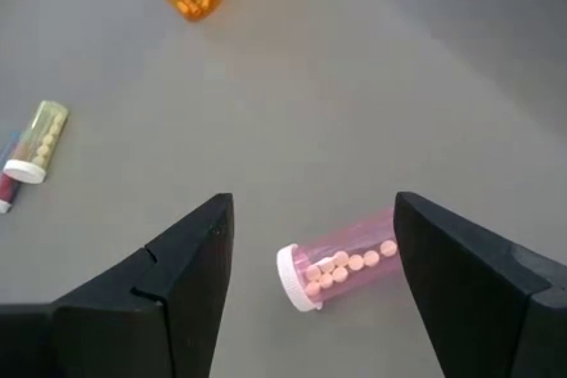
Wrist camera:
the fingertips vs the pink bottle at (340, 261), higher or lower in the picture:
higher
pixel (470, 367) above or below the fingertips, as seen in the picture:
below
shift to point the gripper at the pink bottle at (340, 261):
1.1 cm right, 4.9 cm down
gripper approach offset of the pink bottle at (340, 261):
4.7 cm
